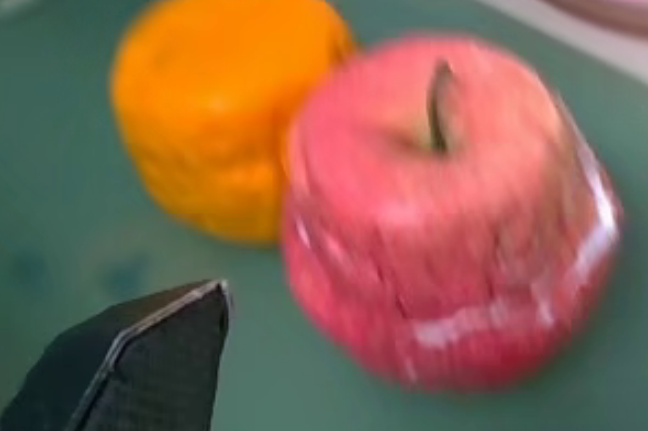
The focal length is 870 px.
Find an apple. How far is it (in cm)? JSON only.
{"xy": [442, 203], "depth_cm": 17.1}
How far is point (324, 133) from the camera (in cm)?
18.3
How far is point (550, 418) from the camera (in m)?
0.209
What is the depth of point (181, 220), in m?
0.257
